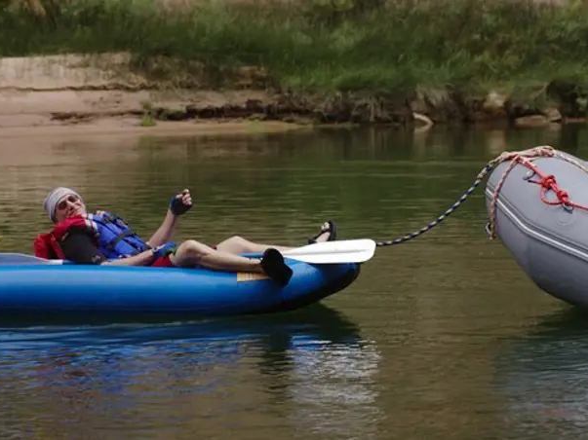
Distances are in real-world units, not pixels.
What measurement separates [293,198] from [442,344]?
16597mm

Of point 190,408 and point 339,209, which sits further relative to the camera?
point 339,209

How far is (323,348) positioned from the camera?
1787 centimetres

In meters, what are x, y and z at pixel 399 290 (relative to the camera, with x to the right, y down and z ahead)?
(0.72, 0.48, 21.73)

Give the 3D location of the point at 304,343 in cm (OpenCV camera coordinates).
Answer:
(6, 70, 1817)

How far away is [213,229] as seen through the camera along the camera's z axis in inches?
1133

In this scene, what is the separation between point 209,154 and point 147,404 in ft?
112

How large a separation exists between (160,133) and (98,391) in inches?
1685

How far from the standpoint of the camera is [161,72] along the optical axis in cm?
6313

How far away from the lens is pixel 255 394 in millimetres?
15602

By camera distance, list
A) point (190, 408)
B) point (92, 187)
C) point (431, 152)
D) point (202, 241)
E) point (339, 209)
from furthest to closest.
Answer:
1. point (431, 152)
2. point (92, 187)
3. point (339, 209)
4. point (202, 241)
5. point (190, 408)

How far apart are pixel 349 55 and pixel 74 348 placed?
49574 millimetres

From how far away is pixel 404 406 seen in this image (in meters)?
15.0

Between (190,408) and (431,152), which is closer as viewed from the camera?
(190,408)

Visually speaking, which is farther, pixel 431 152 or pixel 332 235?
pixel 431 152

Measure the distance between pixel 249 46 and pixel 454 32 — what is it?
265 inches

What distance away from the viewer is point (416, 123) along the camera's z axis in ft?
217

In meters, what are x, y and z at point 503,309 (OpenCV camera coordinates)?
(1.32, 0.56, 20.20)

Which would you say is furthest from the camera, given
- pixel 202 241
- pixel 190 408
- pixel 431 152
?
pixel 431 152

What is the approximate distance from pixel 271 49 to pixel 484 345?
48.1 meters

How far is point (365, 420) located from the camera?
569 inches

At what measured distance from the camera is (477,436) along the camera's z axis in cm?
1387

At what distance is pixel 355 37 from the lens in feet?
223
